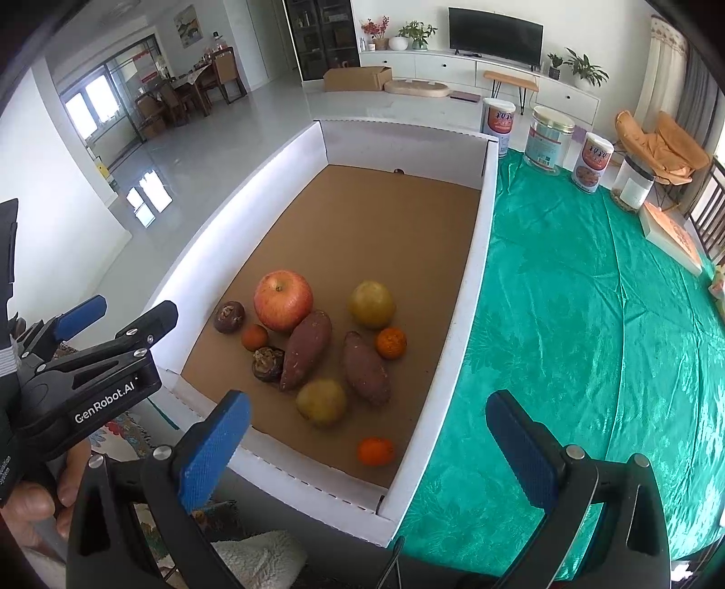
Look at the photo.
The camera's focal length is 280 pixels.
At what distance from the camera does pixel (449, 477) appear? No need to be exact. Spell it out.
twenty-two centimetres
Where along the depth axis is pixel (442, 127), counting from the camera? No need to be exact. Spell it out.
thirty-four centimetres
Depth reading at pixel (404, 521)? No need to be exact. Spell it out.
twenty-one centimetres
